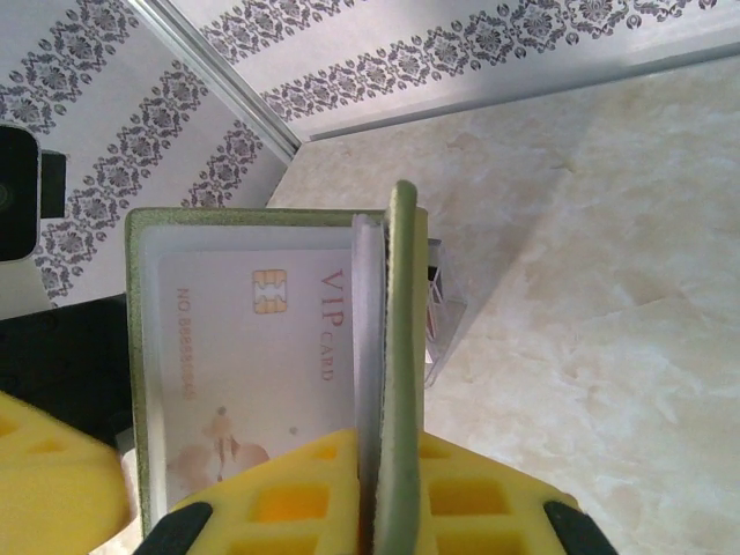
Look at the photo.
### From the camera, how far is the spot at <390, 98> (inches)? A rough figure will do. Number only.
27

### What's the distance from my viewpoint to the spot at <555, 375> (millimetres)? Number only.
362

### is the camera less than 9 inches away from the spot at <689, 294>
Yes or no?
no

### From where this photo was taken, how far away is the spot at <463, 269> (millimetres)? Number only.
472

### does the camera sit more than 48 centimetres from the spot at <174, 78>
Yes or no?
yes

